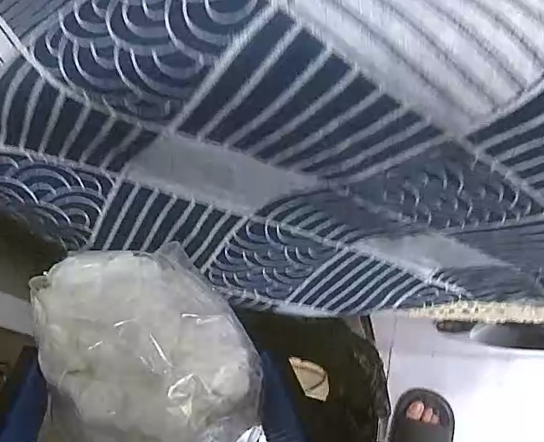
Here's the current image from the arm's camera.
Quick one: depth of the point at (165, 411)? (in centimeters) 9.8 centimeters.
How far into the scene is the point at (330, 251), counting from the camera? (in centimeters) 32.2 centimeters.
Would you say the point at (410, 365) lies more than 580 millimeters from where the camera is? Yes.
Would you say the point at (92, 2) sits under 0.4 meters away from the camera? Yes.
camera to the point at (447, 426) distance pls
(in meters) 0.851 meters.
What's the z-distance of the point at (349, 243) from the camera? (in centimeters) 31.5 centimeters.
